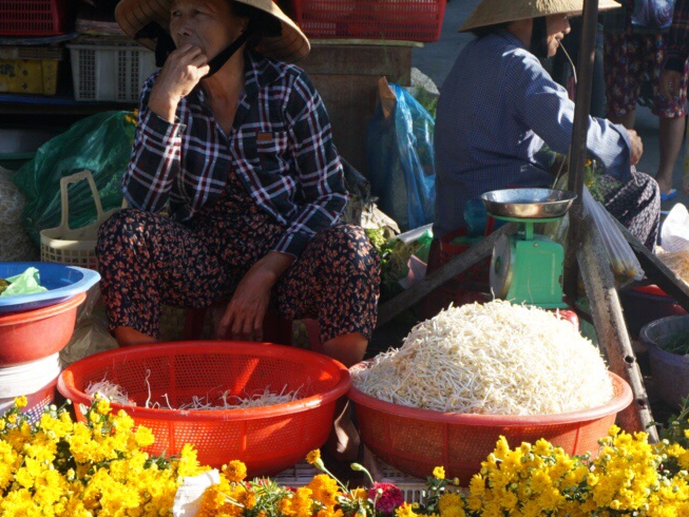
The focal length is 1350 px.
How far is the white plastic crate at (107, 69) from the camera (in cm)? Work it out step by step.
Edge pixels: (70, 67), (157, 67)
Actual size ~ 37.4 cm
Apparent size = 157 - 70 = 87 px
Distance from the camera = focal length * actual size / apparent size = 1350 * 37.4 / 87 = 580.3 cm
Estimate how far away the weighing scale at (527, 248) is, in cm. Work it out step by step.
Edge pixels: (527, 188), (527, 305)
Actual size ~ 35.5 cm
Apparent size = 305 - 188 = 117 px
Distance from the camera = focal length * actual size / apparent size = 1350 * 35.5 / 117 = 409.6 cm
